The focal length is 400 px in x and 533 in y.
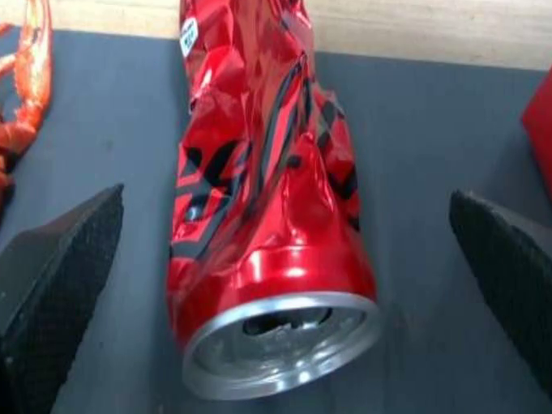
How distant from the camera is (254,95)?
126 mm

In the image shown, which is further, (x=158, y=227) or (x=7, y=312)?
(x=158, y=227)

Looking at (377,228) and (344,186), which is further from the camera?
(377,228)

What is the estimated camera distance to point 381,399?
13.1 cm

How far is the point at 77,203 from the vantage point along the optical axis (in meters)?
0.155

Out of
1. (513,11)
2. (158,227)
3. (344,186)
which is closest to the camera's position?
(344,186)

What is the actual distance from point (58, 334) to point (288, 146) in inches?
2.50

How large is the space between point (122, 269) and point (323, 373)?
0.077 meters

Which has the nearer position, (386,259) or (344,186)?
(344,186)

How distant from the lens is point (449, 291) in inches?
5.92

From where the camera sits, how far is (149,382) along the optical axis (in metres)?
0.127

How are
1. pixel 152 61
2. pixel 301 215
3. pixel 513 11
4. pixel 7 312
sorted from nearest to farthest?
pixel 7 312 → pixel 301 215 → pixel 152 61 → pixel 513 11

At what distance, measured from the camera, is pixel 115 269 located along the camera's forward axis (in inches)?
5.65

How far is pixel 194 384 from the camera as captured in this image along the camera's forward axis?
0.106m

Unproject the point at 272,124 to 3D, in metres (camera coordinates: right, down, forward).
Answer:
(-0.001, -0.018, 0.113)

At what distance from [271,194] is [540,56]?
207 mm

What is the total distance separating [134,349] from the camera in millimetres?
131

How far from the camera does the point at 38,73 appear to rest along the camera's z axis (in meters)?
0.164

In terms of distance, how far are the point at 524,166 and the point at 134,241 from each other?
0.563 ft

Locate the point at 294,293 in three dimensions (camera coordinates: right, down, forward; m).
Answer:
(0.004, 0.014, 0.087)

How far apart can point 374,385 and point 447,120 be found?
109 mm

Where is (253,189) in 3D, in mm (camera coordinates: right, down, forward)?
(-6, -4, 109)

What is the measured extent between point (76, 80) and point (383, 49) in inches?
6.47
